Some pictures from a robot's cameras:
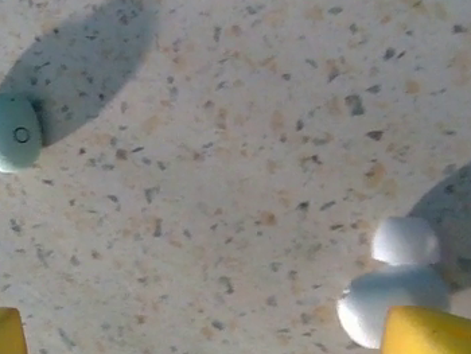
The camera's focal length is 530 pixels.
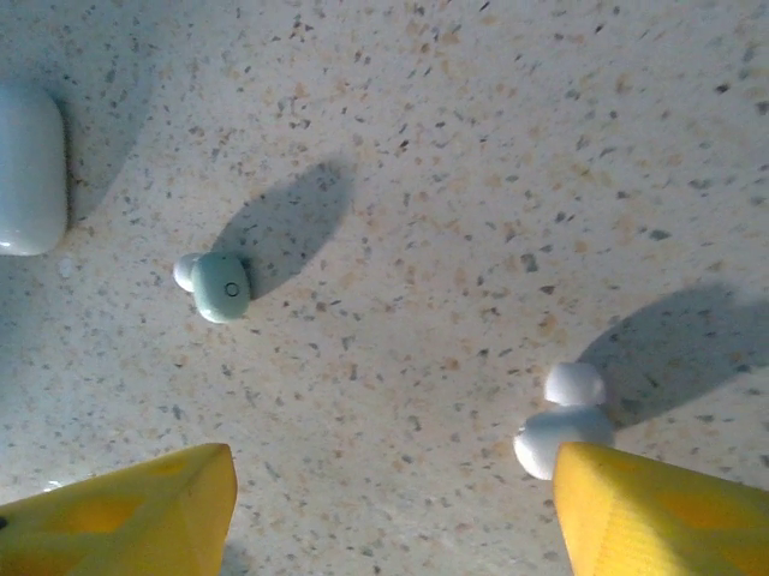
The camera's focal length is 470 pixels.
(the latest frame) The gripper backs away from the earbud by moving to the right.
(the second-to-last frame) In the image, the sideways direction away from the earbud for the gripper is right.
